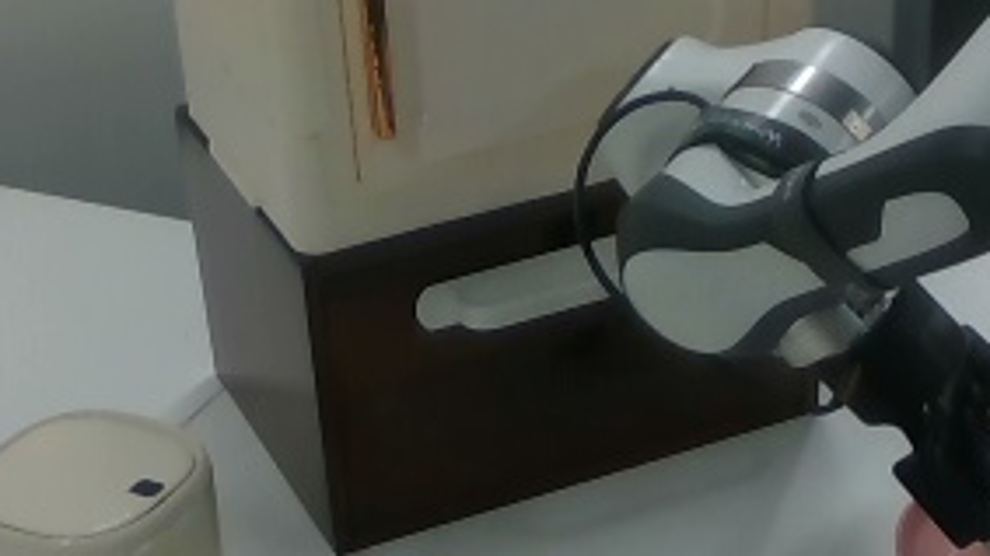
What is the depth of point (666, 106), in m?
1.098
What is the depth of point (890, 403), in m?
1.147
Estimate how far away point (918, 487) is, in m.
1.132
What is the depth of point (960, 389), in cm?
118.1
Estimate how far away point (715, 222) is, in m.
0.978
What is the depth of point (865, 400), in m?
1.153
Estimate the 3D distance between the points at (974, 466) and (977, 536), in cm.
5.0
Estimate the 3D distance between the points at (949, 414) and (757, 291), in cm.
22.8
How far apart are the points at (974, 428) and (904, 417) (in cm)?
4.0
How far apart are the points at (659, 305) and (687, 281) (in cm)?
2.5
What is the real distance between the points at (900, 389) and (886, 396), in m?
0.008
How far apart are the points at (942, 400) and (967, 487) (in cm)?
5.9
